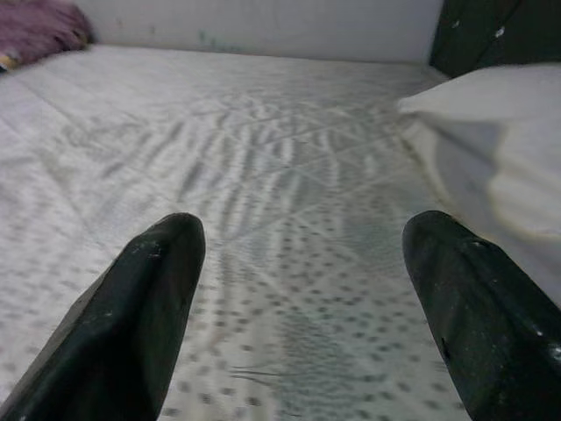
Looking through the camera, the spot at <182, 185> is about 487 mm away.
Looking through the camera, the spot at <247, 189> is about 485 mm away.
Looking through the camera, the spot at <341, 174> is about 546 mm away.
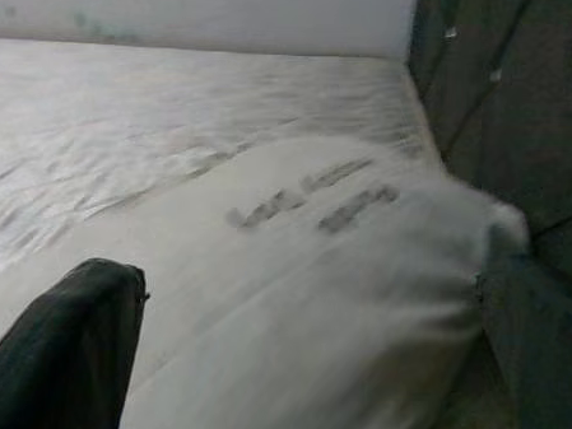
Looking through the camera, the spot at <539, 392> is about 82 mm away.
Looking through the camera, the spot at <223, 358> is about 260 mm away.
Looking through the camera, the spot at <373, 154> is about 469 mm away.
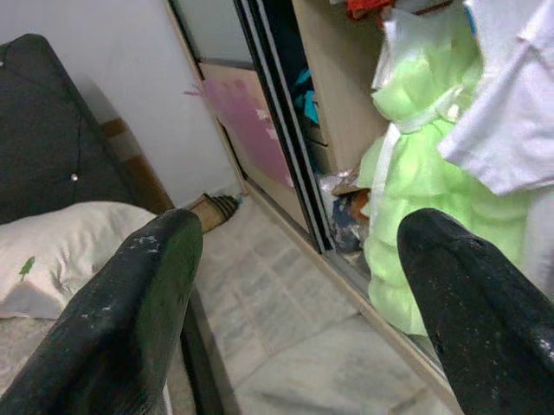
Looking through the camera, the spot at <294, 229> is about 1341 mm away.
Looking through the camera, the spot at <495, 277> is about 64 mm away.
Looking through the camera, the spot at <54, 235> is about 861 mm away.
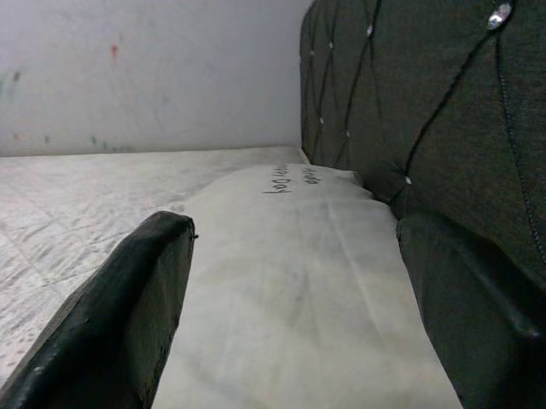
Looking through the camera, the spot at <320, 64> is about 914 mm away.
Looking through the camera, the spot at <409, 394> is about 160 mm away.
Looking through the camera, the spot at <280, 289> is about 238 mm away.
